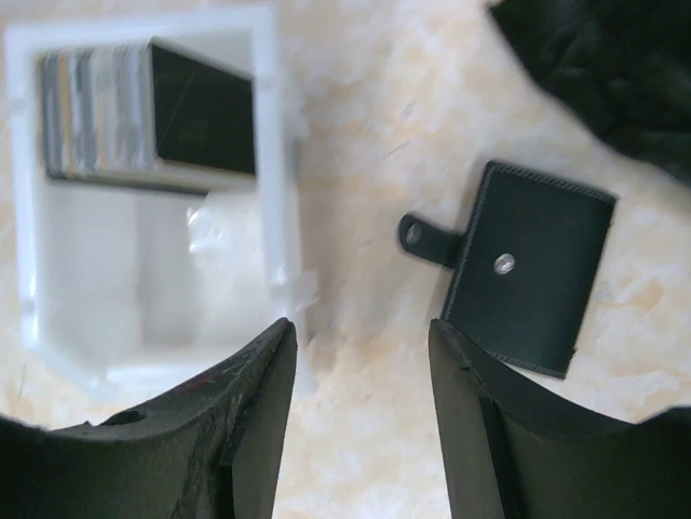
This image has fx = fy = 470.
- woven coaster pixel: not in view
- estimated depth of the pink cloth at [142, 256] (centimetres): pink cloth not visible
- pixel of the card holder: [529, 269]
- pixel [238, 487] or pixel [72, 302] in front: pixel [238, 487]
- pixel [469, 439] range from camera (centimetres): 9.2
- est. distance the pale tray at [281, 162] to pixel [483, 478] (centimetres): 15.6
